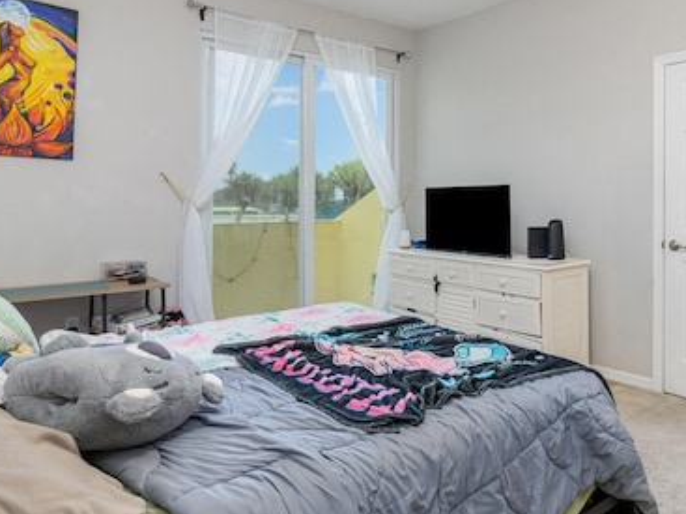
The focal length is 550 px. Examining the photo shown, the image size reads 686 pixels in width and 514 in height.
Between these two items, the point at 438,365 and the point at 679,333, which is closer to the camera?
the point at 438,365

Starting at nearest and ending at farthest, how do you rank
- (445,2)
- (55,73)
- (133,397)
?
(133,397) < (55,73) < (445,2)

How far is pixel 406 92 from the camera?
4974 mm

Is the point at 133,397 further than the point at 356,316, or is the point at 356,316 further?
the point at 356,316

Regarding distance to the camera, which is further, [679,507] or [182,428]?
[679,507]

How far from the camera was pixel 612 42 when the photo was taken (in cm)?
340

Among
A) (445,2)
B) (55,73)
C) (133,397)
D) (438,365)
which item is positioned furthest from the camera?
(445,2)

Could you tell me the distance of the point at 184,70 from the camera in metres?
3.89

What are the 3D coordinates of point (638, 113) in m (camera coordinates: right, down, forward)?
(1.92, -0.93, 3.30)

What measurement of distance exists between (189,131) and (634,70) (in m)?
3.03

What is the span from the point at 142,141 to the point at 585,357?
10.9ft

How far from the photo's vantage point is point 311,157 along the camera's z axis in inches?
178

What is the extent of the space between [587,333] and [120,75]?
3536 mm

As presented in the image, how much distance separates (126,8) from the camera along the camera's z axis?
12.0ft

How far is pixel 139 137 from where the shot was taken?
378 cm

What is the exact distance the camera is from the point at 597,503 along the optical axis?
1.76 metres

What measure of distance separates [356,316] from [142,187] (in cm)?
187

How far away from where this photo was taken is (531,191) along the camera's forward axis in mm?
4041

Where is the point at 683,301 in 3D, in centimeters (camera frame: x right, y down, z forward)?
(211, 28, 319)

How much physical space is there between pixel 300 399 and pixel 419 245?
309cm

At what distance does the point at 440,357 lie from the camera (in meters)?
2.05

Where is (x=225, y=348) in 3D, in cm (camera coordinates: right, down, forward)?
(-45, 35, 231)

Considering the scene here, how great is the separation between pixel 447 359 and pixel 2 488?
137 cm
